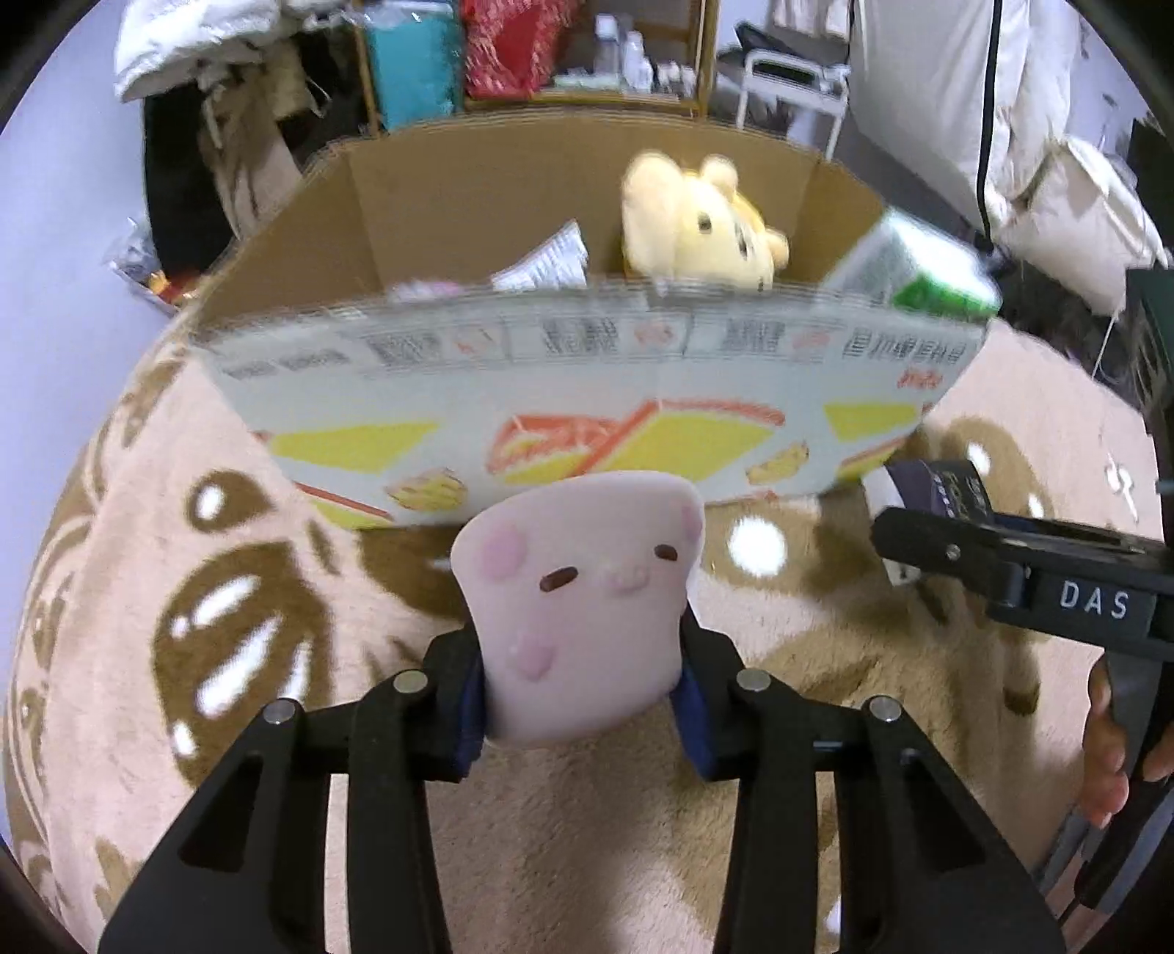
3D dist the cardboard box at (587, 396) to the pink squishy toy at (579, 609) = 5 centimetres.
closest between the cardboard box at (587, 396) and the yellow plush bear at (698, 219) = The cardboard box.
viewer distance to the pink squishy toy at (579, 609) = 8 centimetres.
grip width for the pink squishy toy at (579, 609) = 4 centimetres.
